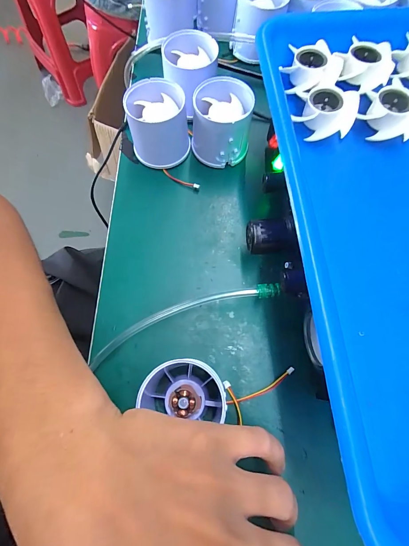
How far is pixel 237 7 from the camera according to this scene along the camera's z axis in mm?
294

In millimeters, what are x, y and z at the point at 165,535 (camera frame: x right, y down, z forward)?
(-15, 103, 113)

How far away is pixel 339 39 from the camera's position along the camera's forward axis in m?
0.231

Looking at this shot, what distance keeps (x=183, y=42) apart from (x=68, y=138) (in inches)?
58.83

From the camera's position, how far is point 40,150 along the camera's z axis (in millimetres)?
1591

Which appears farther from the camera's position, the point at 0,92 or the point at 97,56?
the point at 0,92

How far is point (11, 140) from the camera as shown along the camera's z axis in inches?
63.08

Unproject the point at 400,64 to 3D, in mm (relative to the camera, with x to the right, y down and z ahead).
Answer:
(151, -160, 220)

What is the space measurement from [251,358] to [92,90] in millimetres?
1417

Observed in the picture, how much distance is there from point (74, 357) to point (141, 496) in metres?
0.082

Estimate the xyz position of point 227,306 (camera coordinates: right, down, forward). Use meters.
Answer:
(0.019, 0.028, 0.235)

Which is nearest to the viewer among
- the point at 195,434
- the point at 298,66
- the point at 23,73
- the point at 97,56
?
the point at 195,434

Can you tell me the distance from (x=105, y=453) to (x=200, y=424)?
0.157 ft

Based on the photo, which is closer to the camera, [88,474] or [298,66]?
[88,474]

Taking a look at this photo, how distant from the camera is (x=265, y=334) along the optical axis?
22.7cm

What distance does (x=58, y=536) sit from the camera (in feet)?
0.366

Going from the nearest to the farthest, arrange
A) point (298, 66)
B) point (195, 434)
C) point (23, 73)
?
point (195, 434) < point (298, 66) < point (23, 73)

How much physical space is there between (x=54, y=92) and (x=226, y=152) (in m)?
1.404

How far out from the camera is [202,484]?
0.126 meters

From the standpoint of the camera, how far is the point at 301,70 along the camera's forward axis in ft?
0.698

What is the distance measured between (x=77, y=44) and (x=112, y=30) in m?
0.802

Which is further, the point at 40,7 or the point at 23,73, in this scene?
the point at 23,73

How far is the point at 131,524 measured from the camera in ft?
0.376
